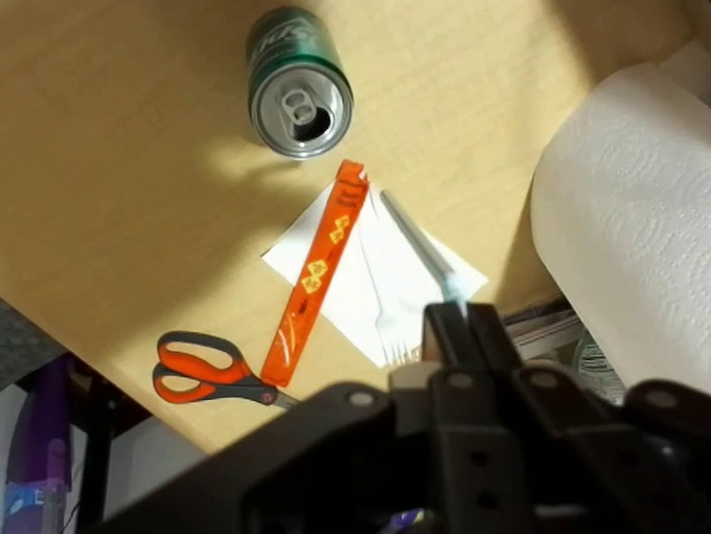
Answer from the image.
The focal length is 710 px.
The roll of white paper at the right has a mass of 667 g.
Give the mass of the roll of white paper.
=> The roll of white paper has a mass of 667 g.
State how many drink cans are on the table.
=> There is one drink can on the table.
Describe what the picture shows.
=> A dark gripper is over a light wooden table with an opened green can, a long red-orange chopstick-style wrapper, a fork on a white napkin, scissors, and a large white paper roll at the right.
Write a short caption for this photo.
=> A robot gripper reaches over a wooden table holding everyday tableware and scissors.
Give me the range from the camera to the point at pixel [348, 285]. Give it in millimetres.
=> ~567 mm
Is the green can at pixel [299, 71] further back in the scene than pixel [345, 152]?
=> no
